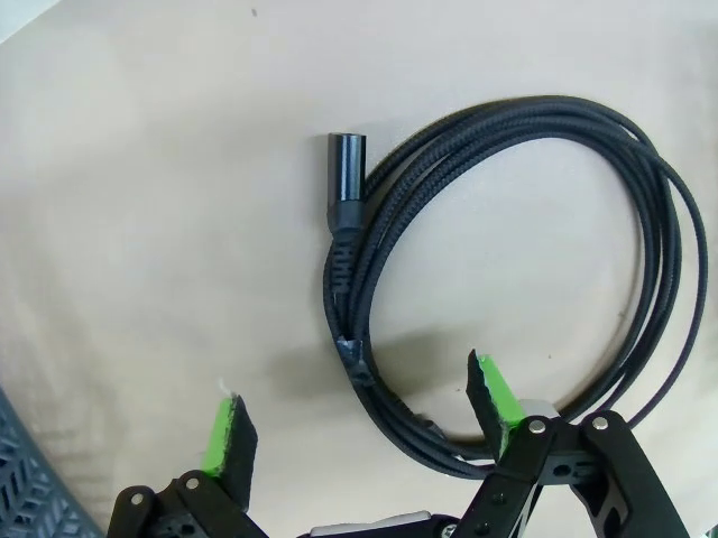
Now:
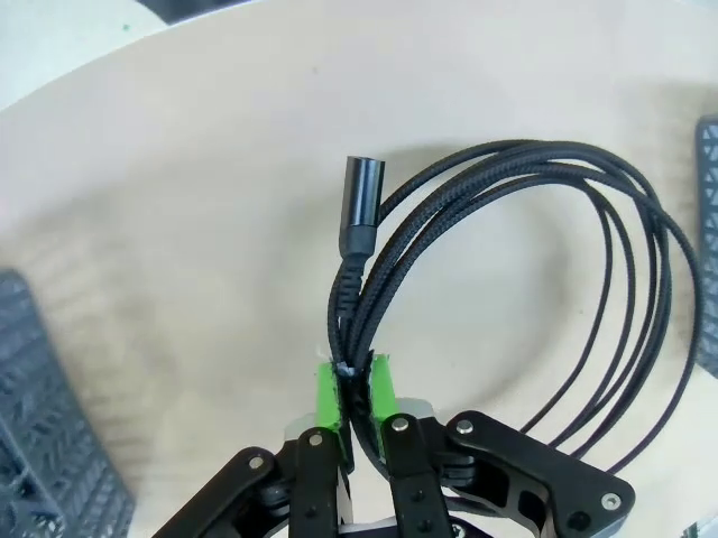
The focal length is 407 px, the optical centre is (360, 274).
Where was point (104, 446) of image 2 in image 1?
[63, 481]
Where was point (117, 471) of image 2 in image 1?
[82, 507]
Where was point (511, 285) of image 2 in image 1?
[534, 281]
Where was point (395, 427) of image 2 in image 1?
on the gripper
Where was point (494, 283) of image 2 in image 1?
[512, 280]
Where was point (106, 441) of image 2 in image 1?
[63, 475]
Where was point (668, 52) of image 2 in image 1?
out of view
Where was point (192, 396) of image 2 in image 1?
[143, 431]
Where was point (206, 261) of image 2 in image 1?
[134, 271]
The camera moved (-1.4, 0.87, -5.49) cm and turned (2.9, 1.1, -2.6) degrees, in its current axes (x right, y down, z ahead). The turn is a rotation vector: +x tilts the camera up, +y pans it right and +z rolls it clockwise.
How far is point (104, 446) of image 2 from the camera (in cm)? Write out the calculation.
Same point in image 1: (63, 481)
Lens distortion: too large to triangulate
Estimated depth ≈ 22.2 cm
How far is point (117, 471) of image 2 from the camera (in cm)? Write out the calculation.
Same point in image 1: (82, 507)
Lens distortion: too large to triangulate
Estimated depth ≈ 22.9 cm
